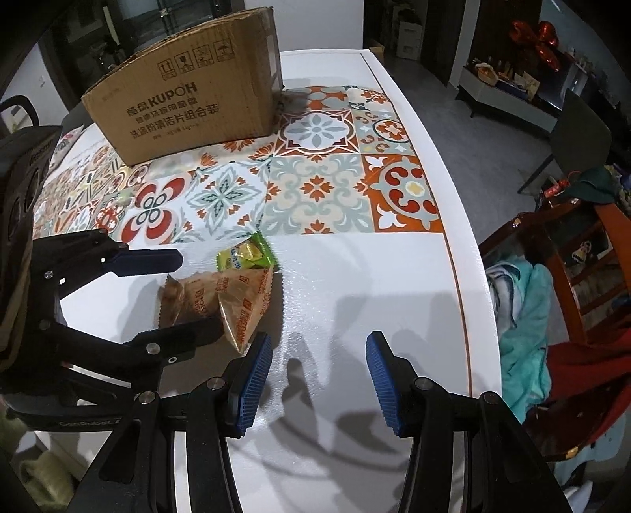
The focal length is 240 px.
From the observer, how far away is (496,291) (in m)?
0.30

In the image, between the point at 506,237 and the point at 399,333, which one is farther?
the point at 506,237

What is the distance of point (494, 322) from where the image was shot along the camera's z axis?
0.15 meters

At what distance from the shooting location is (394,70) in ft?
6.24

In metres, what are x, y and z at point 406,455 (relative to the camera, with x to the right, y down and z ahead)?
(0.059, 0.123, 0.121)

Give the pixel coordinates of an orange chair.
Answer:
(560, 253)

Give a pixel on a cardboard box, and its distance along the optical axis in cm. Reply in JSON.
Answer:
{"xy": [185, 95], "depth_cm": 17.5}

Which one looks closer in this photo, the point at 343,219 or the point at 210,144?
the point at 343,219

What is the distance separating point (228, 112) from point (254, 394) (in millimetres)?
261

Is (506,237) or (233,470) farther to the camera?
(506,237)

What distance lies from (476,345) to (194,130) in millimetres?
351

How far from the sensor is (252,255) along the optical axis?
16.9 centimetres

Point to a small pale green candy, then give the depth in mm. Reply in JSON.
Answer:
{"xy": [122, 199], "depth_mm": 220}

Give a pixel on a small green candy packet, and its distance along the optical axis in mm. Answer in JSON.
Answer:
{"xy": [247, 256], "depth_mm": 169}

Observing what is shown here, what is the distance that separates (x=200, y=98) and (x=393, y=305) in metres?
0.27

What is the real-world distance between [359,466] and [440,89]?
2.80 metres

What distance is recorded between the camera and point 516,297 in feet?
0.90

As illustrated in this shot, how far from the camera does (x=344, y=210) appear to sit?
197mm

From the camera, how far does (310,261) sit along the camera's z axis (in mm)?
180

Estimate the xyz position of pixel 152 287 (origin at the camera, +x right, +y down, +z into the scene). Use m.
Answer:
(-0.146, 0.014, 0.178)

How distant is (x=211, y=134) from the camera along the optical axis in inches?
9.19
